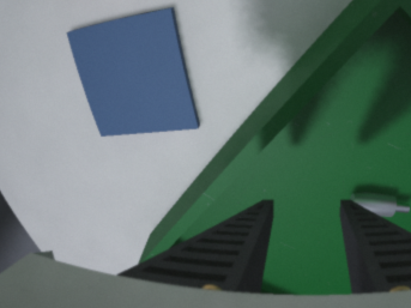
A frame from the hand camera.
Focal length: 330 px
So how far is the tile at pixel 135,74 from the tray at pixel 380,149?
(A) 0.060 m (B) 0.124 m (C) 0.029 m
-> (B) 0.124 m
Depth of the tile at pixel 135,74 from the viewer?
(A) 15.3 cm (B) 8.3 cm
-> (A) 15.3 cm
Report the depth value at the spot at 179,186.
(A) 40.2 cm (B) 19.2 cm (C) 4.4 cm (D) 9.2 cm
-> (B) 19.2 cm
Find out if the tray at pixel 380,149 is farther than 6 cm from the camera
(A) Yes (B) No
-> (A) Yes
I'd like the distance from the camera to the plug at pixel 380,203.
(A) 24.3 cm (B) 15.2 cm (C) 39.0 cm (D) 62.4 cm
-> (B) 15.2 cm
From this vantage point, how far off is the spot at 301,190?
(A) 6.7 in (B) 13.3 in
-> (A) 6.7 in
